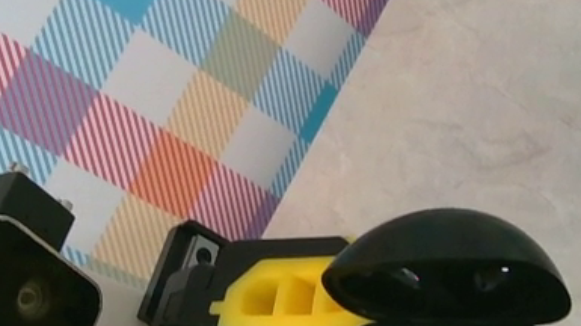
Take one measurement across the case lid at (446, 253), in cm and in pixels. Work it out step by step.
True span ≈ 2.3 cm
Edges: (445, 319), (447, 208)
Apparent span = √((447 − 445)² + (319 − 208)²) = 111 px
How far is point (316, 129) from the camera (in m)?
0.836
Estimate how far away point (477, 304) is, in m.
0.115
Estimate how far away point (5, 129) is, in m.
0.635
